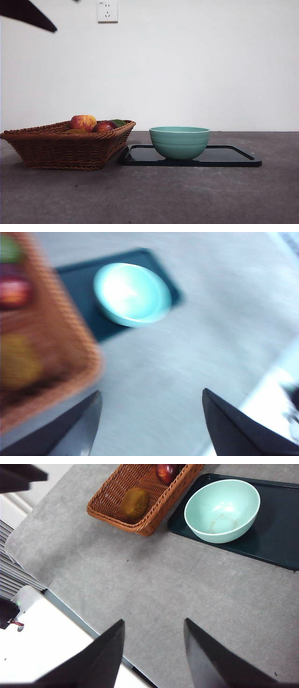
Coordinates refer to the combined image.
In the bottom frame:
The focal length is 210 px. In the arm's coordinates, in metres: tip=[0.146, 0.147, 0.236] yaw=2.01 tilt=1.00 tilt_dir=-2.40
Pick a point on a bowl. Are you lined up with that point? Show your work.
Bowl: pixel (222, 510)
Spot straight below the gripper: (219, 674)
Gap right in the image ≈ 0.054 m
Gap up in the image ≈ 0.279 m
Image right, in the arm's axes = (cos(yaw), sin(yaw)) = (cos(2.01), sin(2.01)) = (-0.425, 0.905)
Image up, in the arm's axes = (-sin(yaw), cos(yaw)) = (-0.905, -0.425)
Move = gap right * image right + gap up * image up = 0.054 * (-0.425, 0.905) + 0.279 * (-0.905, -0.425) = (-0.275, -0.070) m
Target = tip + move = (0.146, 0.147) + (-0.275, -0.070) = (-0.129, 0.077) m
Distance to move = sqrt((-0.275)^2 + (-0.070)^2) = 0.284 m
Lined up (within 0.02 m)? 0.284 >= 0.02, so no
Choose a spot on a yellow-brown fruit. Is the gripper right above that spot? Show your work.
Yellow-brown fruit: pixel (134, 504)
Spot straight below the gripper: (219, 674)
Gap right in the image ≈ -0.111 m
Gap up in the image ≈ 0.327 m
Image right, in the arm's axes = (cos(yaw), sin(yaw)) = (cos(2.01), sin(2.01)) = (-0.425, 0.905)
Image up, in the arm's axes = (-sin(yaw), cos(yaw)) = (-0.905, -0.425)
Move = gap right * image right + gap up * image up = -0.111 * (-0.425, 0.905) + 0.327 * (-0.905, -0.425) = (-0.249, -0.239) m
Target = tip + move = (0.146, 0.147) + (-0.249, -0.239) = (-0.103, -0.092) m
Distance to move = sqrt((-0.249)^2 + (-0.239)^2) = 0.345 m
Lined up (within 0.02 m)? 0.345 >= 0.02, so no
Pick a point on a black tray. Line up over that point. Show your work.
Black tray: pixel (280, 538)
Spot straight below the gripper: (219, 674)
Gap right in the image ≈ 0.129 m
Gap up in the image ≈ 0.192 m
Image right, in the arm's axes = (cos(yaw), sin(yaw)) = (cos(2.01), sin(2.01)) = (-0.425, 0.905)
Image up, in the arm's axes = (-sin(yaw), cos(yaw)) = (-0.905, -0.425)
Move = gap right * image right + gap up * image up = 0.129 * (-0.425, 0.905) + 0.192 * (-0.905, -0.425) = (-0.229, 0.035) m
Target = tip + move = (0.146, 0.147) + (-0.229, 0.035) = (-0.083, 0.182) m
Distance to move = sqrt((-0.229)^2 + 0.035^2) = 0.232 m
Already lined up (within 0.02 m)? 0.232 >= 0.02, so no
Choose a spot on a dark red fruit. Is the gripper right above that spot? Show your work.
Dark red fruit: pixel (166, 470)
Spot straight below the gripper: (219, 674)
Gap right in the image ≈ -0.034 m
Gap up in the image ≈ 0.381 m
Image right, in the arm's axes = (cos(yaw), sin(yaw)) = (cos(2.01), sin(2.01)) = (-0.425, 0.905)
Image up, in the arm's axes = (-sin(yaw), cos(yaw)) = (-0.905, -0.425)
Move = gap right * image right + gap up * image up = -0.034 * (-0.425, 0.905) + 0.381 * (-0.905, -0.425) = (-0.330, -0.193) m
Target = tip + move = (0.146, 0.147) + (-0.330, -0.193) = (-0.184, -0.046) m
Distance to move = sqrt((-0.330)^2 + (-0.193)^2) = 0.382 m
Lined up (within 0.02 m)? 0.382 >= 0.02, so no
